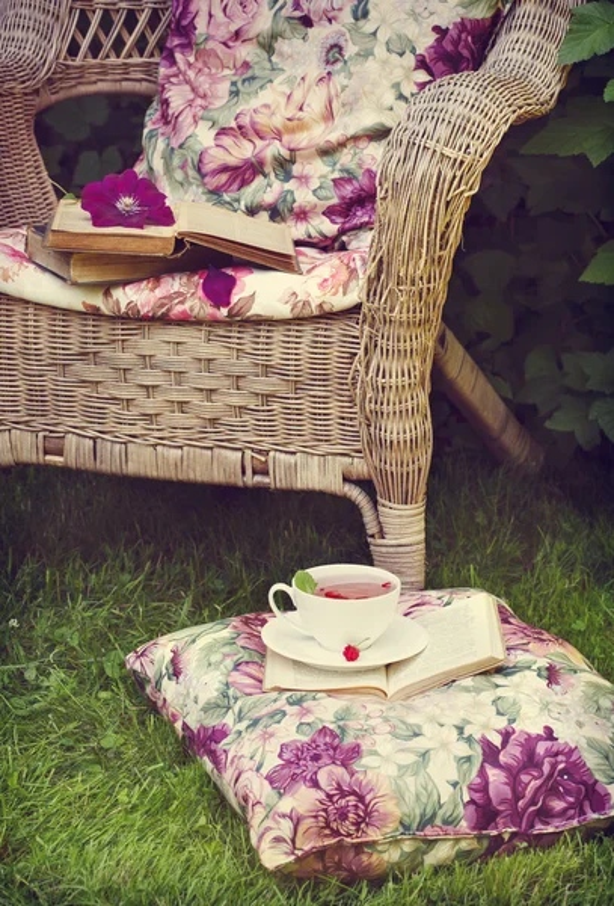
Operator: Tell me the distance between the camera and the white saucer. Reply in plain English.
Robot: The camera is 168 cm from the white saucer.
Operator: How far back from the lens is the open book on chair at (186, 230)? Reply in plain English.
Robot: That's 181 cm.
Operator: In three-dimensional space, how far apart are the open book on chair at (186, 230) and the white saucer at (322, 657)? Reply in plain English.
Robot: Close to 46 cm.
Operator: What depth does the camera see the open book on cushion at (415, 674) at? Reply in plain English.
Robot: It's about 167 cm away.
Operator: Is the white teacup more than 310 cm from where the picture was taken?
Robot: no
